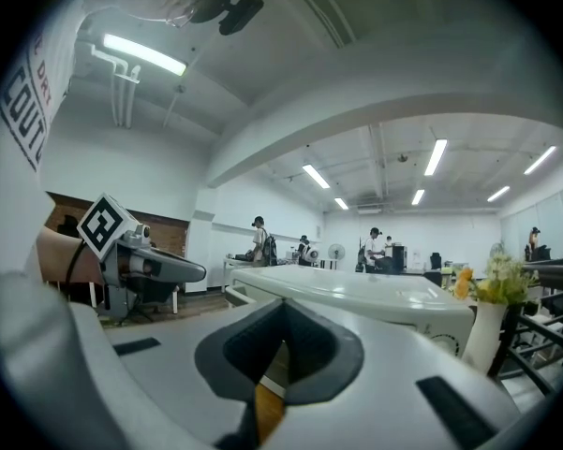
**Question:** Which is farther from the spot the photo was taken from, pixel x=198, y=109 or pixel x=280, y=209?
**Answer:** pixel x=280, y=209

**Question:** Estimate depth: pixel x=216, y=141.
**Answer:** around 2.6 m

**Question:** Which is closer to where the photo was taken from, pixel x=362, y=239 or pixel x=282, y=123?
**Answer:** pixel x=282, y=123

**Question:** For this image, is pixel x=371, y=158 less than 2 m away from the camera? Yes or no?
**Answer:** no

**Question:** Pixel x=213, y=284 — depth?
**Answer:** around 2.8 m

